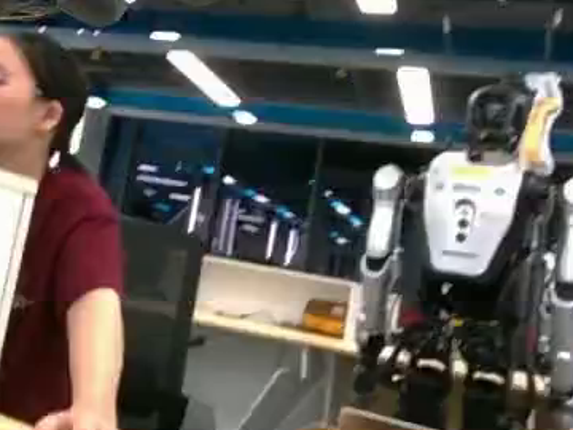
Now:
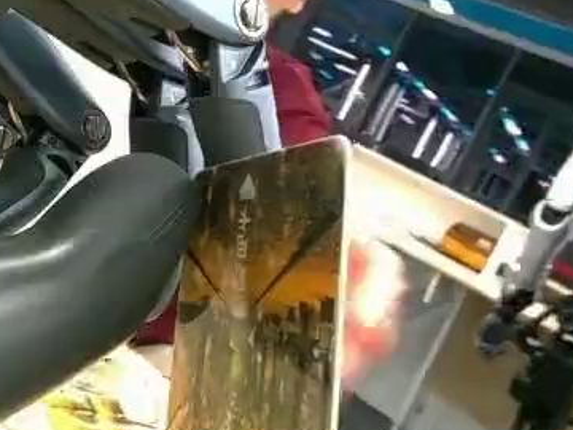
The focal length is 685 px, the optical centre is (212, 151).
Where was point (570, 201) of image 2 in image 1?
[384, 247]
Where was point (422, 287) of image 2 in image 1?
[297, 365]
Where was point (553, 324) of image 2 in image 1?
[405, 355]
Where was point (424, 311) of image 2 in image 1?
[306, 387]
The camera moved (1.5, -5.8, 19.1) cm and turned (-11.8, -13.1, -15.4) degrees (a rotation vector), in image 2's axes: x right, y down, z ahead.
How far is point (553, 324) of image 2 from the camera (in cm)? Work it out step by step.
Same point in image 1: (405, 355)
Lens distortion: small
Without the rotation = (405, 355) rotated by (11.8, 13.1, 15.4) degrees = (526, 286)
Shift in y = 286 − 324 = -38 px
Pixels from centre = 286 − 151 = 135 px
Depth = (focal length × move down − pixels from centre × move ahead) / shift = (685 × (-5.8) − 135 × 19.1) / (-38) = (-3973 − 2578.5) / (-38) = -6551.5 / (-38) = 172.4 cm
